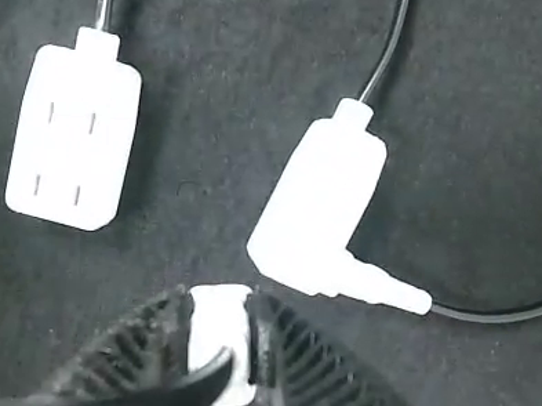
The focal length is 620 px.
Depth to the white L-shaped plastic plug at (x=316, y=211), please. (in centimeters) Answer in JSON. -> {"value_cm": 17.4}
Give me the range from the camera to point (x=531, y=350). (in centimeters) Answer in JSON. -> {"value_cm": 21.2}
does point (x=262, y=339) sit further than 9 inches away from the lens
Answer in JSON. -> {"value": false}
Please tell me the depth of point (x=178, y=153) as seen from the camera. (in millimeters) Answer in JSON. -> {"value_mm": 198}
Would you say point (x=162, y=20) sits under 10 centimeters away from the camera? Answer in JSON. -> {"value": false}
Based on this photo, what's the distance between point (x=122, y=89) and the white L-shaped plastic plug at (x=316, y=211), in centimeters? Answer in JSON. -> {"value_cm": 6.4}
